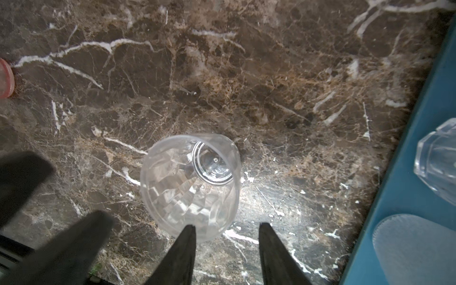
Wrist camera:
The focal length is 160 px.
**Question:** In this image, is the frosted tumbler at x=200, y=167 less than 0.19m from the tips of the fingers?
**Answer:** Yes

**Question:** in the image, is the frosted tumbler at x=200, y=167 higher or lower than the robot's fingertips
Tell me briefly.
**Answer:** The frosted tumbler at x=200, y=167 is higher in the image.

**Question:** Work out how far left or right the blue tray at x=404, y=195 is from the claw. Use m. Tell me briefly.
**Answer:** 0.161m right.

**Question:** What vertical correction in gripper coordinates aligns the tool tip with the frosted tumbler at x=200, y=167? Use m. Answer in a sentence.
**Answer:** It's 0.022m down.

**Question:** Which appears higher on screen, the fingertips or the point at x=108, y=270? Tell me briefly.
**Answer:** In the photo, the fingertips appear higher than the point at x=108, y=270.

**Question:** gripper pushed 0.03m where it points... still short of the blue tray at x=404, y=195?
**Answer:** Yes

